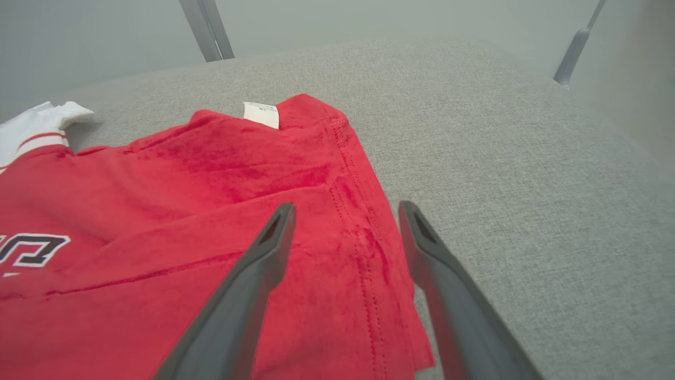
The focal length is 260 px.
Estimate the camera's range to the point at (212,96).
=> The depth is 27.1 centimetres.
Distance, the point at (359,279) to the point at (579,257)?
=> Just about 13.1 centimetres.
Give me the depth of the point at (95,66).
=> Roughly 58.5 centimetres.
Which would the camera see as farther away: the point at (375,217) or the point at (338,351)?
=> I think the point at (375,217).
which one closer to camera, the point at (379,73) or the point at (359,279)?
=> That's the point at (359,279).
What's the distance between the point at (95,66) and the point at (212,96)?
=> I'd say 57.3 centimetres.
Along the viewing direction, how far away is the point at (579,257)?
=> Its depth is about 14.6 centimetres.
